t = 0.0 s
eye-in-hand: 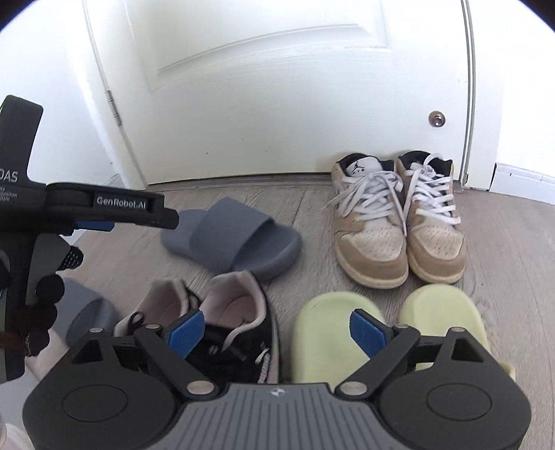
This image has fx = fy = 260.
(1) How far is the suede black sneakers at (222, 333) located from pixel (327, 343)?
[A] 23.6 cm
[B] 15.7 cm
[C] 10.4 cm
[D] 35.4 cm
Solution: [C]
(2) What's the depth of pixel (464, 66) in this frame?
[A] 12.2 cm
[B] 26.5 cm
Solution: [B]
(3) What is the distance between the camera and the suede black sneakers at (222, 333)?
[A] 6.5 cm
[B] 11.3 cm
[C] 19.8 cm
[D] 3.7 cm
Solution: [C]
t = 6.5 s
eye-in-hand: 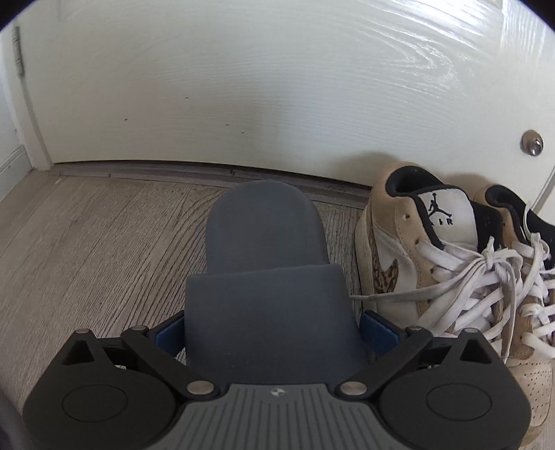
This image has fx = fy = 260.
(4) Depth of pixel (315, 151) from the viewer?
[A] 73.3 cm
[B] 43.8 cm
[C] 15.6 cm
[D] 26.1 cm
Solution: [D]
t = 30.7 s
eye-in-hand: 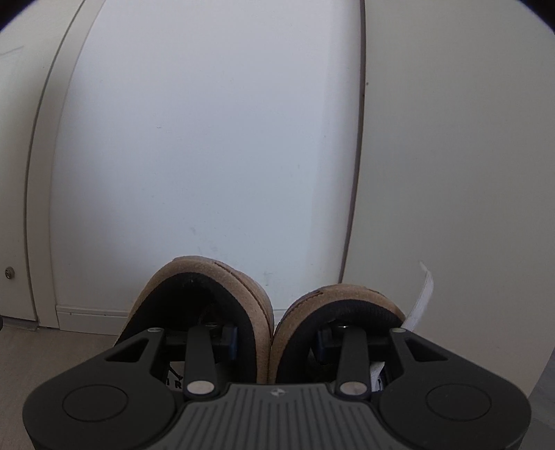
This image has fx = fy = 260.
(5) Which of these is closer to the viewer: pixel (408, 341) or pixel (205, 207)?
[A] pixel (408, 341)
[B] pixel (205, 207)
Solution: [A]
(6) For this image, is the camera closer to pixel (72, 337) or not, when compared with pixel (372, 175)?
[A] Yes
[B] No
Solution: [A]
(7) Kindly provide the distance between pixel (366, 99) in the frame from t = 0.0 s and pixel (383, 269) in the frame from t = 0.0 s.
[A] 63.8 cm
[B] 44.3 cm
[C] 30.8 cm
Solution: [C]
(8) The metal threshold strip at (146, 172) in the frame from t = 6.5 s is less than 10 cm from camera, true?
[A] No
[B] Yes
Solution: [A]
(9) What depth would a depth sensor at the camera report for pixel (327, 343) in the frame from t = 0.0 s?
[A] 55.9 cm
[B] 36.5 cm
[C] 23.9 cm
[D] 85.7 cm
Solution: [C]
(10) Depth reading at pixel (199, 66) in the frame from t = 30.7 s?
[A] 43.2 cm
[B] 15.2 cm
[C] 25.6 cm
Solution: [A]
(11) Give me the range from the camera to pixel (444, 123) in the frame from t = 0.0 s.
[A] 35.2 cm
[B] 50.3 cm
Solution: [A]
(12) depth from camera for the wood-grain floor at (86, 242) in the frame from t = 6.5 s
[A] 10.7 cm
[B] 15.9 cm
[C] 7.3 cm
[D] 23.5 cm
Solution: [D]
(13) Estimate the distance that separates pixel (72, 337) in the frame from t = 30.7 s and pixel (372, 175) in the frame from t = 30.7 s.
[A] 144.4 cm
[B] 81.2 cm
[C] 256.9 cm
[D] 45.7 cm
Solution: [B]
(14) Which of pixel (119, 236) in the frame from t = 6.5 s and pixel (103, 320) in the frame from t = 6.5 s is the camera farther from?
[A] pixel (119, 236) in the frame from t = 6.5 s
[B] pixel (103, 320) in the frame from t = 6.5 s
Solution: [A]
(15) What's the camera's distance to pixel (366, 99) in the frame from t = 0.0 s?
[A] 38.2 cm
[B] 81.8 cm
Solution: [A]
